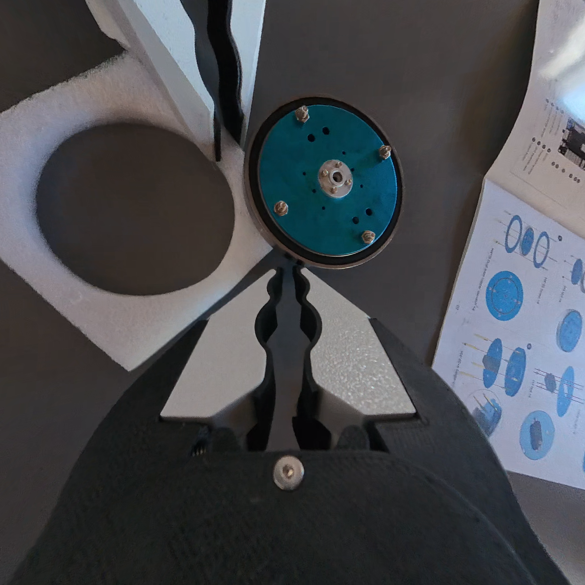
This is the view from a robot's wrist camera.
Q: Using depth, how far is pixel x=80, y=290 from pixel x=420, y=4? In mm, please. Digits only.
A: 290
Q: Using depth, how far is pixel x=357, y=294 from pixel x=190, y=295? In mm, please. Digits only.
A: 104
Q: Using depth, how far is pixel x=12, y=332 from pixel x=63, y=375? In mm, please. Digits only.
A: 30
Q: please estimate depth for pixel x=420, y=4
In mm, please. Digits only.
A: 187
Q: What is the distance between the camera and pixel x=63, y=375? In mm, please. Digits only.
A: 126
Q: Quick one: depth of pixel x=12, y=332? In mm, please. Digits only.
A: 121
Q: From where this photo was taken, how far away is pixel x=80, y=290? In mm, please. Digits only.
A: 123
